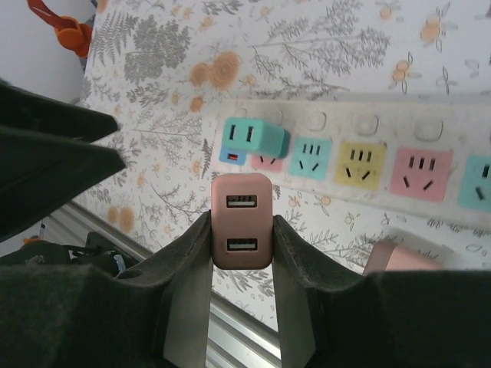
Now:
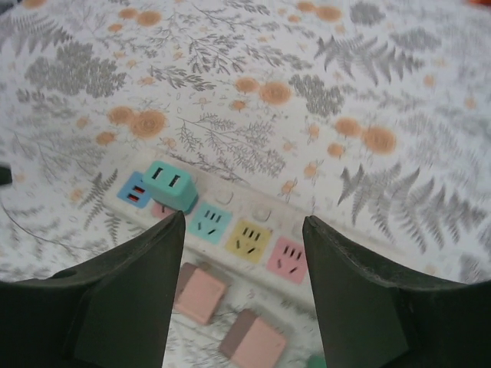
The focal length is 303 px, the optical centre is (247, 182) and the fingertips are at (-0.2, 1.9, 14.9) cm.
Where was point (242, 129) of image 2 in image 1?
[318, 21]
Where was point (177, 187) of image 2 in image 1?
[254, 140]
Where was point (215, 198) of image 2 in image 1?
[308, 127]
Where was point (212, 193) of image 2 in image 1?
[302, 124]
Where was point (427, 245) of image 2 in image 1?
out of view
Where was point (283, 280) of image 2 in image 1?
[417, 201]
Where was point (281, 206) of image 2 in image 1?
[392, 106]
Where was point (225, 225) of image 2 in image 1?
[327, 155]
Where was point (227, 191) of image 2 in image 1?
[318, 114]
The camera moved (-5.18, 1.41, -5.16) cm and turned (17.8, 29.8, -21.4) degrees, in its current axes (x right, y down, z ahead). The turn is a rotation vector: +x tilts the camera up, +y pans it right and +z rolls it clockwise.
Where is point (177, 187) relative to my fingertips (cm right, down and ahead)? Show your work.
Match in image 1: (254, 140)
Lens distortion: small
Corrected for the turn = (254, 140) rotated by (-17.8, -29.8, 21.4) degrees = (84, 209)
Disparity in x = 84 − 177 = -93 px
Pixels from centre = 84 − 247 = -163 px
Depth = (focal length × move right − pixels from centre × move ahead) ÷ disparity = (303 × (-5.18) − (-163) × (-5.16)) ÷ (-93) = (-1569.54 − 841.08) ÷ (-93) = -2410.62 ÷ (-93) = 25.9 cm
Right of the camera = (x − centre x) × depth ÷ focal length = (177 − 247) × 25.9 ÷ 303 = -6.0 cm
Down from the camera = (y − centre y) × depth ÷ focal length = (187 − 182) × 25.9 ÷ 303 = 0.4 cm
Offset = (right, down, depth) − fingertips = (-6.0, 0.4, 25.9) − (-0.2, 1.9, 14.9) = (-5.8, -1.5, 11.0) cm
Between the fingers? no
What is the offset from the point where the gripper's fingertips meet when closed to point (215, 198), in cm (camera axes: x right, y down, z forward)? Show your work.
Match in image 1: (308, 127)
Lens distortion: small
Corrected for the turn = (308, 127) rotated by (-17.8, -29.8, 21.4) degrees = (147, 218)
Disparity in x = 147 − 215 = -68 px
Pixels from centre = 147 − 247 = -100 px
Depth = (focal length × move right − pixels from centre × move ahead) ÷ disparity = (303 × (-5.18) − (-100) × (-5.16)) ÷ (-68) = (-1569.54 − 516) ÷ (-68) = -2085.54 ÷ (-68) = 30.7 cm
Right of the camera = (x − centre x) × depth ÷ focal length = (215 − 247) × 30.7 ÷ 303 = -3.2 cm
Down from the camera = (y − centre y) × depth ÷ focal length = (198 − 182) × 30.7 ÷ 303 = 1.6 cm
Offset = (right, down, depth) − fingertips = (-3.2, 1.6, 30.7) − (-0.2, 1.9, 14.9) = (-3.0, -0.3, 15.8) cm
Between the fingers? no
